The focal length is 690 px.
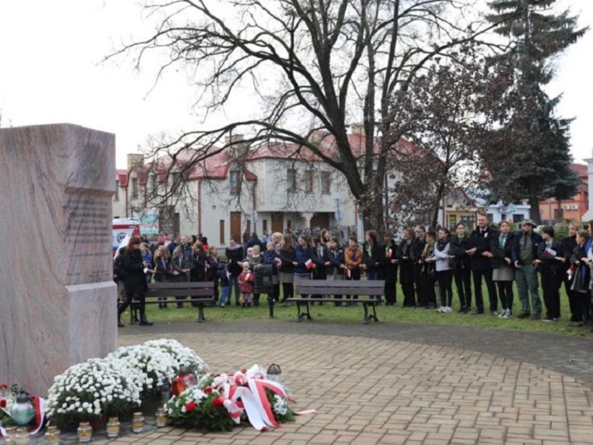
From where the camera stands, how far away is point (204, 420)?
637cm

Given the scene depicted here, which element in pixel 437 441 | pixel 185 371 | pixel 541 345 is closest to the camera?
pixel 437 441

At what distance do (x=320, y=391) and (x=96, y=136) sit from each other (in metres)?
3.82

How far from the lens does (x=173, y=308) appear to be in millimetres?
18767

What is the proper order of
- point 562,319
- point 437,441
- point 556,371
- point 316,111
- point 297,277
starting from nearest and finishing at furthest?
point 437,441 < point 556,371 < point 562,319 < point 297,277 < point 316,111

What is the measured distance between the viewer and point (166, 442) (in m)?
6.02

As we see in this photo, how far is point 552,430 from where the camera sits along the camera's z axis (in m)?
6.20

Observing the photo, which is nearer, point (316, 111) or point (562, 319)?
point (562, 319)

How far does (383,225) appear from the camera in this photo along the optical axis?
20705 millimetres

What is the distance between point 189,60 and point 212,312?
9124 mm

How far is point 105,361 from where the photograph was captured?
694 centimetres

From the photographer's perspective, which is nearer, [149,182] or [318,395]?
[318,395]

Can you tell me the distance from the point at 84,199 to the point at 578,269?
9.43 metres

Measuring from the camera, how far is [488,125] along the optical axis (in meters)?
18.9

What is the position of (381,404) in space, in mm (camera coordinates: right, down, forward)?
(888, 1904, 7265)

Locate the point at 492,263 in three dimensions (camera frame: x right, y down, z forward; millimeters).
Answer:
(4299, 889, 15269)

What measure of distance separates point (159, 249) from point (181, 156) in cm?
1018

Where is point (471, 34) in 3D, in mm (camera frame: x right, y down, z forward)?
(5848, -6277, 23244)

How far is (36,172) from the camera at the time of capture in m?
7.27

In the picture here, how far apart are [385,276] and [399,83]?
27.7 ft

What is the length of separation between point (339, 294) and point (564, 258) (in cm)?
465

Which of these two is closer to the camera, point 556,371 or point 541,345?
point 556,371

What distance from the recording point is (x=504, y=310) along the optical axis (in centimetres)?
1511
